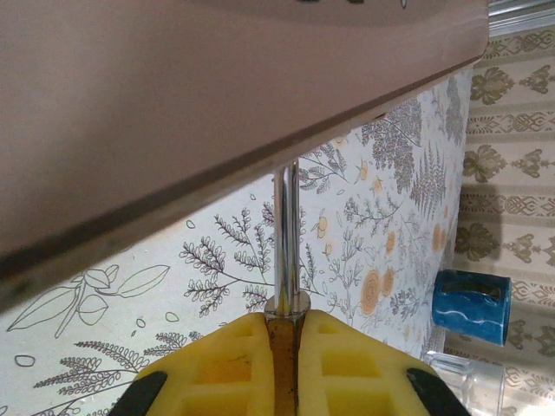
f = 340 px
The distance between the lens and the spot at 423,225 is 15.8 inches.
The distance from the camera to the spot at 371,133 comes out to 10.5 inches.
The Euclidean distance from the spot at 349,262 to the spot at 257,184 measures 4.7 inches.
The spot at 257,184 sits 6.5 inches from the camera.
The spot at 504,308 has a depth from the camera of 15.9 inches.
From where the picture was taken, the spot at 327,306 is about 9.1 inches away.
